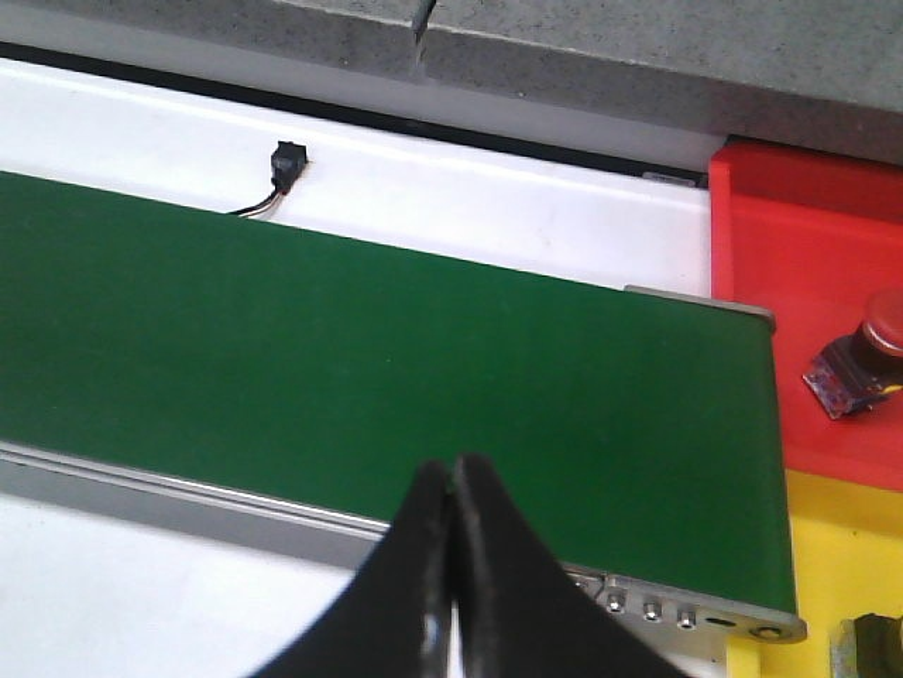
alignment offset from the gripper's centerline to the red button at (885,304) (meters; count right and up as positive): [0.22, -0.05]
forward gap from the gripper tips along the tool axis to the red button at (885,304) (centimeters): 24
